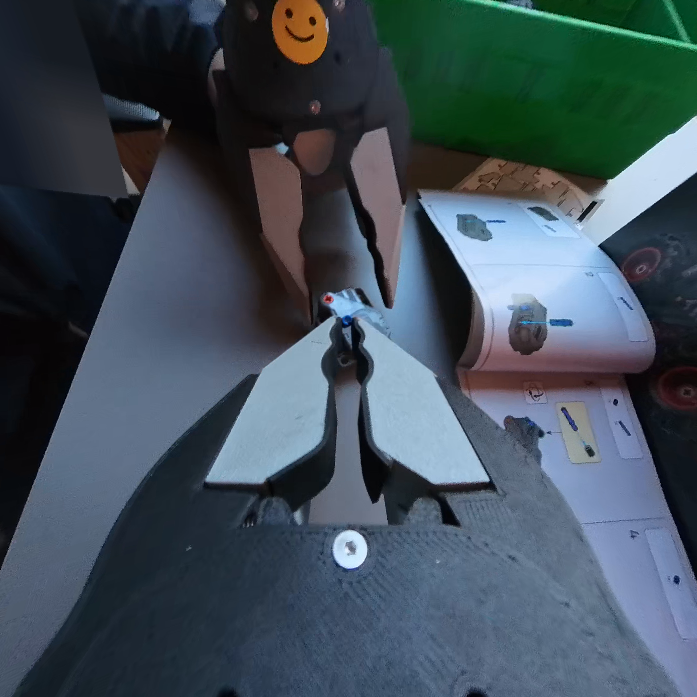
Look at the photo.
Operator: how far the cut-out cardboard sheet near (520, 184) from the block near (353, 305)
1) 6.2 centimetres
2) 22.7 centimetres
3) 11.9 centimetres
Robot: 2)
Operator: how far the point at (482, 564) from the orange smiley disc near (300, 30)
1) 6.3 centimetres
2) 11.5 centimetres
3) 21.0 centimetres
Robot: 3)
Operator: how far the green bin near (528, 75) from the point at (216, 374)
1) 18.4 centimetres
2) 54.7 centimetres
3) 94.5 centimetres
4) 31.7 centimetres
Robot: 4)
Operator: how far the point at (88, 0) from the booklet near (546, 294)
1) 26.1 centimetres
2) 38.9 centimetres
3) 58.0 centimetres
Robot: 2)
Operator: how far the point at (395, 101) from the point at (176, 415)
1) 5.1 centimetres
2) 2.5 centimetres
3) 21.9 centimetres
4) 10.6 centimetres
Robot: 3)
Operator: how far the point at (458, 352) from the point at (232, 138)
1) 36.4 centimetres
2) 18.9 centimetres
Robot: 2)
